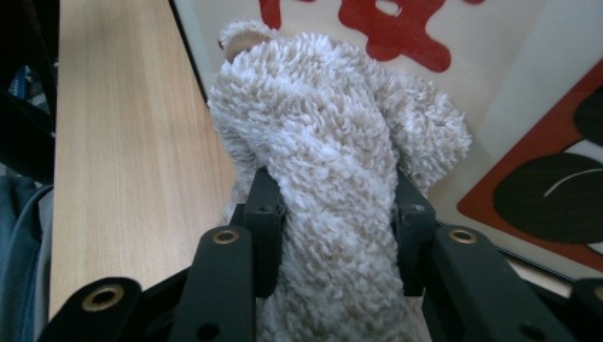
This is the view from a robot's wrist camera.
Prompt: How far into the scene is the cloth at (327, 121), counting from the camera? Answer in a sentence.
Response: That's 8.2 cm.

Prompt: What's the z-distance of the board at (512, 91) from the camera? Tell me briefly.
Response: Roughly 8.5 cm.

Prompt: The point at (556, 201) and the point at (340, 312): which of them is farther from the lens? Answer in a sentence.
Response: I think the point at (556, 201).

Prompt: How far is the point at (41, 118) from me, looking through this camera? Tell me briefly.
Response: About 111.0 cm.

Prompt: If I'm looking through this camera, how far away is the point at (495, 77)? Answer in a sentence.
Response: The depth is 8.5 cm.

